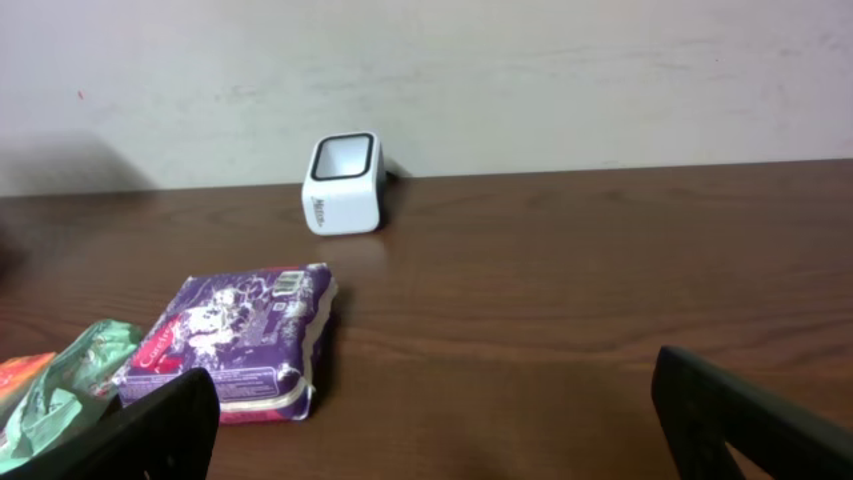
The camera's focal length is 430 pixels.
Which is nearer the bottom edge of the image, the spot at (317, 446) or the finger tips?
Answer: the spot at (317, 446)
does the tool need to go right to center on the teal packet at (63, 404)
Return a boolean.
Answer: false
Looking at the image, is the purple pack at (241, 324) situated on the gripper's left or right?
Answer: left
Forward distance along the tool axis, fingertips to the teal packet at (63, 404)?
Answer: 14.2 centimeters
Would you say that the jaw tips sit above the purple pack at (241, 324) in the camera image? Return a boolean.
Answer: false
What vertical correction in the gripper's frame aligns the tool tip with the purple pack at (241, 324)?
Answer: 10.8 centimeters down
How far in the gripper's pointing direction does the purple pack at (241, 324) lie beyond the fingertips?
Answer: 17.5 centimeters
